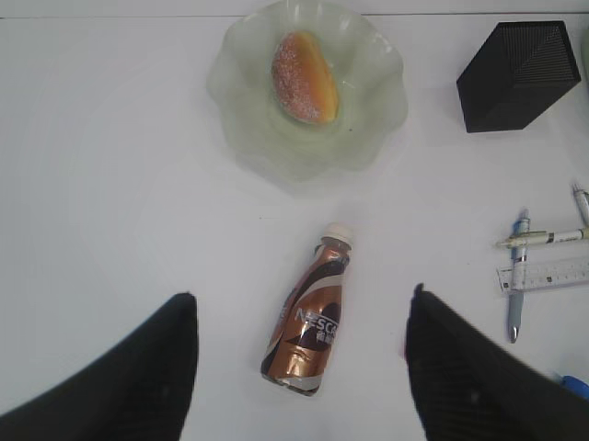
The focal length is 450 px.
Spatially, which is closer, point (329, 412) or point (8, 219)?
point (329, 412)

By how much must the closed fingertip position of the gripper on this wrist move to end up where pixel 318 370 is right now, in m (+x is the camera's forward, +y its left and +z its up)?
(0.291, -0.019, -0.118)

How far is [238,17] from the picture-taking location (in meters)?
0.574

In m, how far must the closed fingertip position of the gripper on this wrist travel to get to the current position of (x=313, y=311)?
0.308

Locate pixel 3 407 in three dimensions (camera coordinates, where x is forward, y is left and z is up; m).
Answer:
(0.434, 0.279, -0.193)

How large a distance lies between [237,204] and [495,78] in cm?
30.4

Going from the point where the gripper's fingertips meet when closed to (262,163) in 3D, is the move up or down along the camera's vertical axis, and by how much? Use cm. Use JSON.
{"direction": "up", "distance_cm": 8.1}

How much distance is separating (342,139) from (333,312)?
208 mm

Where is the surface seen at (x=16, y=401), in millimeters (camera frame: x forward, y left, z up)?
(436, 268, -188)

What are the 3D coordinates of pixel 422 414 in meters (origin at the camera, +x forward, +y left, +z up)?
(0.109, -0.030, -0.050)

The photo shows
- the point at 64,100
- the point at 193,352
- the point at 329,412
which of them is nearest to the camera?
the point at 193,352

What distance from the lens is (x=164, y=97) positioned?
0.536 m

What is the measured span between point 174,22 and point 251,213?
0.265m

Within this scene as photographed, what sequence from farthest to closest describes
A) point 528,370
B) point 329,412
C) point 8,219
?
point 8,219 > point 329,412 > point 528,370

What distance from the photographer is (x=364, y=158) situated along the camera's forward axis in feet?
1.568

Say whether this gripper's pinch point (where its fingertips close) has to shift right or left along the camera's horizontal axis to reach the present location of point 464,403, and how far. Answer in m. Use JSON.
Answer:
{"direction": "right", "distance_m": 0.030}

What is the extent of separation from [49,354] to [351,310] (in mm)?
304

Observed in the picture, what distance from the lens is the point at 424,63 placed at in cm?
57.2

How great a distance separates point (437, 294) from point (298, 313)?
165 mm

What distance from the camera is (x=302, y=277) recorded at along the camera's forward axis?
45.4 cm

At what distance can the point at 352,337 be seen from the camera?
0.471 metres

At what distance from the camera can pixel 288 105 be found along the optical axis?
1.659ft

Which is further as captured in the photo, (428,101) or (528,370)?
(428,101)

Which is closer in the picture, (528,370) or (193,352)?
(528,370)

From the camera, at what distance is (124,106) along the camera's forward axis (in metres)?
0.529

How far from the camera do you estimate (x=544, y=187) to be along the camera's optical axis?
0.533 meters

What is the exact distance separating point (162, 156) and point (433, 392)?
461 millimetres
